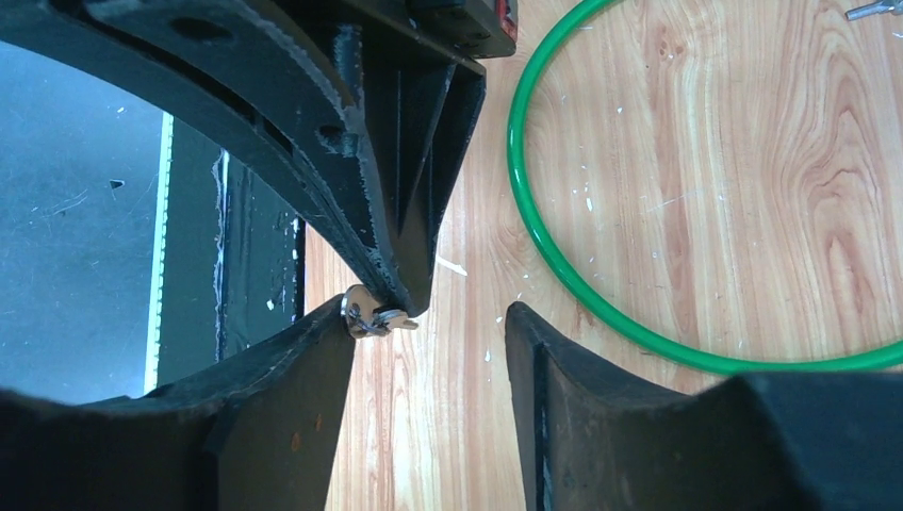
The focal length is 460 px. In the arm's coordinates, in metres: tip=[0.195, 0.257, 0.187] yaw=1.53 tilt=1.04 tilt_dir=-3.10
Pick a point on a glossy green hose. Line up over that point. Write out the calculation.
Glossy green hose: at (879, 357)
Where the gripper would land: (428, 308)
Gap right in the picture ~ 0.234 m
Gap up in the picture ~ -0.025 m
Picture right, in the arm's axes = (cos(yaw), sin(yaw)) = (cos(1.53), sin(1.53)) = (0.041, 0.999)
Picture up, in the arm's axes = (-sin(yaw), cos(yaw)) = (-0.999, 0.041)
Move = gap right * picture right + gap up * picture up = 0.234 * (0.041, 0.999) + (-0.025) * (-0.999, 0.041) = (0.035, 0.233) m
Goal = tip + move = (0.195, 0.257) + (0.035, 0.233) = (0.230, 0.490) m
Length of the move = sqrt(0.035**2 + 0.233**2) = 0.236 m
Lined up before moving (within 0.02 m)? 0.236 >= 0.02, so no
